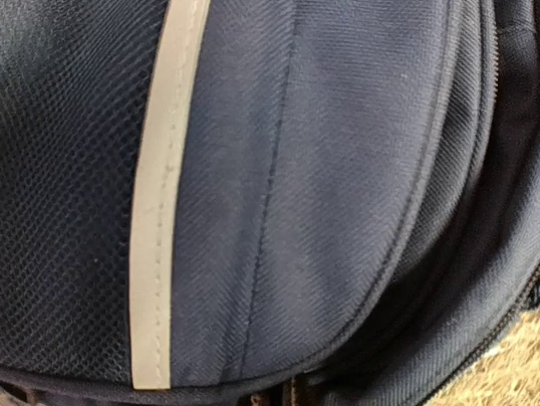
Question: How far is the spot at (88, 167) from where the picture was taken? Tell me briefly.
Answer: Roughly 63mm.

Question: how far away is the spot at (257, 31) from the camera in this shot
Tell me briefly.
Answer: Around 62mm.

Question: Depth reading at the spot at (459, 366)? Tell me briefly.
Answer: Roughly 84mm from the viewpoint.

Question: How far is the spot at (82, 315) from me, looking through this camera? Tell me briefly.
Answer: Somewhere near 65mm.

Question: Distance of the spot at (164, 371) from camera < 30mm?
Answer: No

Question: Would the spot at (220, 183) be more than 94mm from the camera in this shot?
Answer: No

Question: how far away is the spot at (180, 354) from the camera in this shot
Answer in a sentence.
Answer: It's 67mm away.

